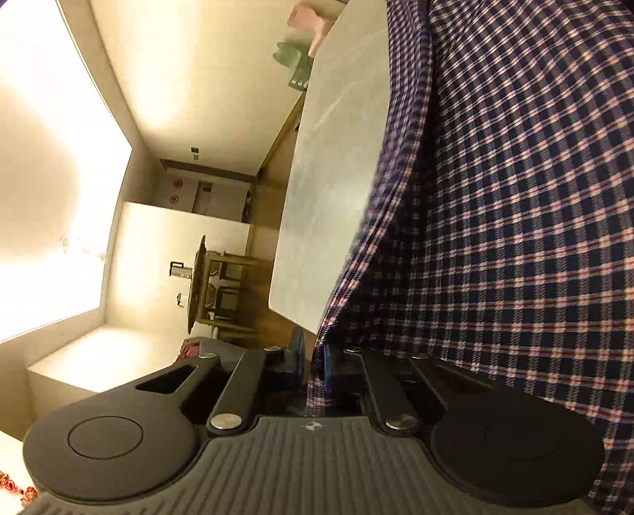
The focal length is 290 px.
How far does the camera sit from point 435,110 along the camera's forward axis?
245mm

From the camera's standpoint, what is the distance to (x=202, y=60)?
226.6 cm

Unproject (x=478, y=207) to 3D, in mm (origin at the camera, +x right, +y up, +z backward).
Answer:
(121, 45, -194)

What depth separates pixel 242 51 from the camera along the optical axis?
216.0 cm

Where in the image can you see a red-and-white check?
(515,197)

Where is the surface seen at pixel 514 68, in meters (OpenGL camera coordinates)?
(0.150, 0.151, -0.148)

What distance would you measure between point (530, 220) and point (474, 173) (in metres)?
0.068

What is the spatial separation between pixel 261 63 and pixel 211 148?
7.679 feet

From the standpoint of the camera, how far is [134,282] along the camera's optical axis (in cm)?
387.3

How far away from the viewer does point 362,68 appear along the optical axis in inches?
16.31

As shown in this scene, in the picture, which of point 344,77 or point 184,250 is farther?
point 184,250

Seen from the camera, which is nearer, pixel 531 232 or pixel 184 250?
pixel 531 232

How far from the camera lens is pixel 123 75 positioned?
7.683 feet

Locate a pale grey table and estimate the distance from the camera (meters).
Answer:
[337,158], 0.467 meters

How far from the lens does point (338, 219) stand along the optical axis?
0.424m

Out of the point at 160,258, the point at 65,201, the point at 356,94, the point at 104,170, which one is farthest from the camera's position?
the point at 160,258

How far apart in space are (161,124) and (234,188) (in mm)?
2197

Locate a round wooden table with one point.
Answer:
(202, 285)

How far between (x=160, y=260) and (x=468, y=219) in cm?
450.5

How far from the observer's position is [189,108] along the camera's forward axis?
315.5cm
